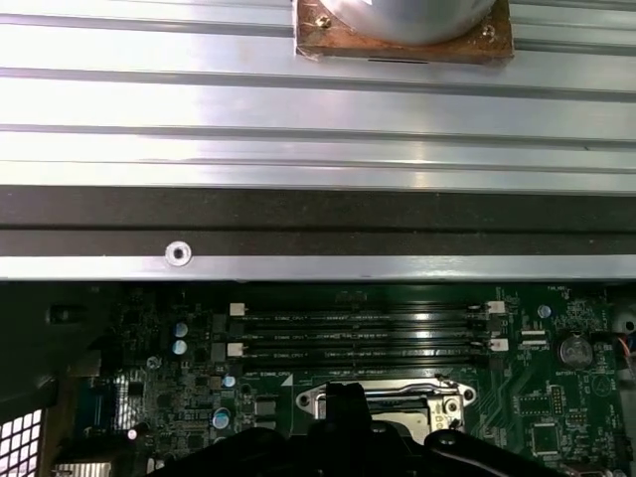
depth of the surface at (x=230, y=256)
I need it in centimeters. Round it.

8 centimeters.

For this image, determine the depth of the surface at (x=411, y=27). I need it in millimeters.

261 millimeters.

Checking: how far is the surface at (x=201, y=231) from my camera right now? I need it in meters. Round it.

0.08 meters.

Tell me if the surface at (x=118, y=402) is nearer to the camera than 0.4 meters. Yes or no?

Yes.

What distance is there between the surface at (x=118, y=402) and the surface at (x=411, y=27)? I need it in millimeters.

290 millimeters.

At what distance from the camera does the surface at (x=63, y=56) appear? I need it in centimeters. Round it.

26 centimeters.

